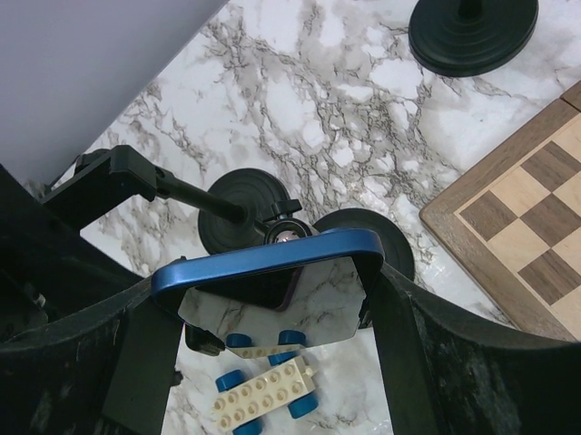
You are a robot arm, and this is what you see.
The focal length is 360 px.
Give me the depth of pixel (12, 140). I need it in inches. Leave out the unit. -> 19.8
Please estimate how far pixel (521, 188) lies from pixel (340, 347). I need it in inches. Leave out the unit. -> 8.1
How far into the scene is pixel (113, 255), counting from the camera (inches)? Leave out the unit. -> 18.4
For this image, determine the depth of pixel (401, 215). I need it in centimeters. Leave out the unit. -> 33.6
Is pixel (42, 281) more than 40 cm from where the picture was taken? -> No.
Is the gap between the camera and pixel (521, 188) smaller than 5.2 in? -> No.
